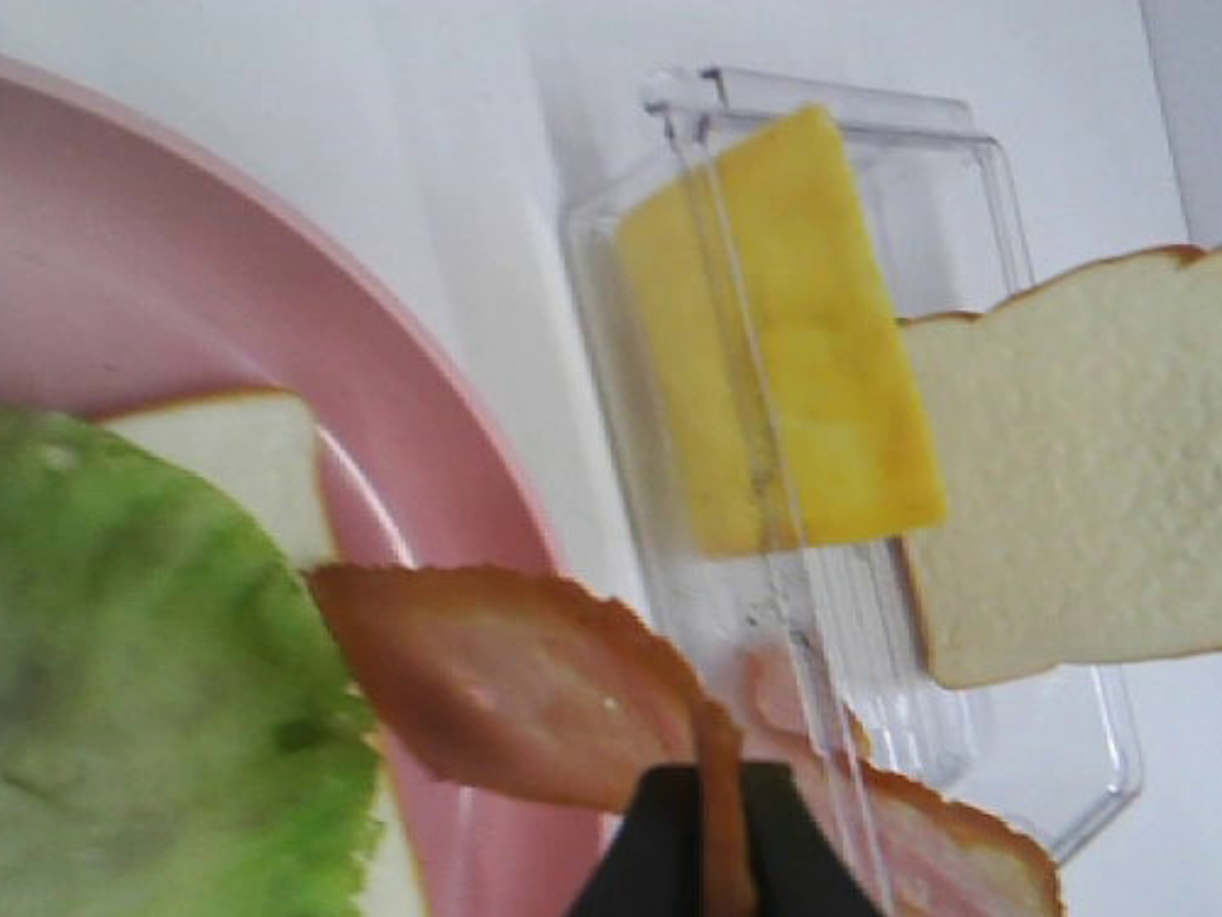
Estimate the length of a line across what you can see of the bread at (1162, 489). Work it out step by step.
Real span ~ 10.2 cm
Endpoints: (1128, 258), (1187, 655)
Span in pixels = sqrt((1187 - 1128)**2 + (655 - 258)**2) = 401 px
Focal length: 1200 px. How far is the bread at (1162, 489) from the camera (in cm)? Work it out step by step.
Distance from the camera = focal length * real span / span in pixels = 1200 * 10.2 / 401 = 30.5 cm
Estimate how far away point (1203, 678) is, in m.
0.53
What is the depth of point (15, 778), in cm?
15.6
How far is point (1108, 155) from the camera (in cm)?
52.2
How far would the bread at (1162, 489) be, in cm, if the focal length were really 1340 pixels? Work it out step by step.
Distance from the camera = focal length * real span / span in pixels = 1340 * 10.2 / 401 = 34.1 cm
